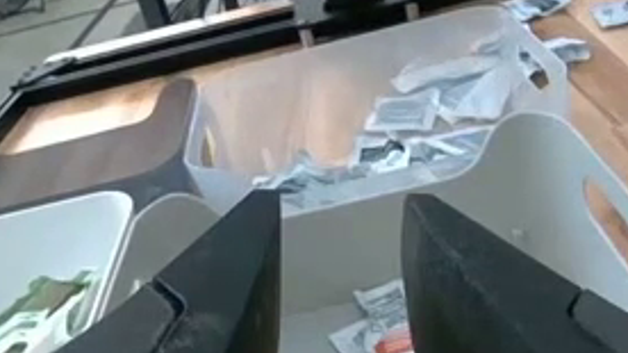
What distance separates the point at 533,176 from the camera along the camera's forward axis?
1.187 feet

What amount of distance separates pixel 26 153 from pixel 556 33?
1.470 ft

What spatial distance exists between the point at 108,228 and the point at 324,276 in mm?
110

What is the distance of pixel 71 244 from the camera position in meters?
0.376

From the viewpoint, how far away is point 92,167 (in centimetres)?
49.0

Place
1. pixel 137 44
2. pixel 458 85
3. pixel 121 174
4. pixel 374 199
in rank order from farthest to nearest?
1. pixel 137 44
2. pixel 458 85
3. pixel 121 174
4. pixel 374 199

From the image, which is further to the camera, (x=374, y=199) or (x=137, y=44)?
(x=137, y=44)

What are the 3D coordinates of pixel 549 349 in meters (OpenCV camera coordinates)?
(0.020, 0.015, 0.066)

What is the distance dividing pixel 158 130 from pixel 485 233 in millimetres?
426

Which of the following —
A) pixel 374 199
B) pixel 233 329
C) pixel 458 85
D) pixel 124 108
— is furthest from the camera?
pixel 124 108

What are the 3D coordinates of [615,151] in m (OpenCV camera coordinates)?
(0.180, -0.016, 0.448)

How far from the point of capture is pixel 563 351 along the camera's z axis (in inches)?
2.58

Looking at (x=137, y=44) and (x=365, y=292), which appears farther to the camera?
(x=137, y=44)

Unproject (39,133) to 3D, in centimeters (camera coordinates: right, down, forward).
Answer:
(-28.8, -4.5, 76.0)

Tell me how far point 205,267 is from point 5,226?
1.091 feet

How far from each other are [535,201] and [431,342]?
0.944 feet

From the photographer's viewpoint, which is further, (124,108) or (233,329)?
(124,108)

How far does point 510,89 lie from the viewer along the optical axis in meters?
0.540

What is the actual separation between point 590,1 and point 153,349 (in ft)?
2.297

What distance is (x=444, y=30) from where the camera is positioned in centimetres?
60.6

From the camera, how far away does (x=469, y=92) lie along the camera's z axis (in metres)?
0.549

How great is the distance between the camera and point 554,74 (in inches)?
19.38

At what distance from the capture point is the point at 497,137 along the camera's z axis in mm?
358
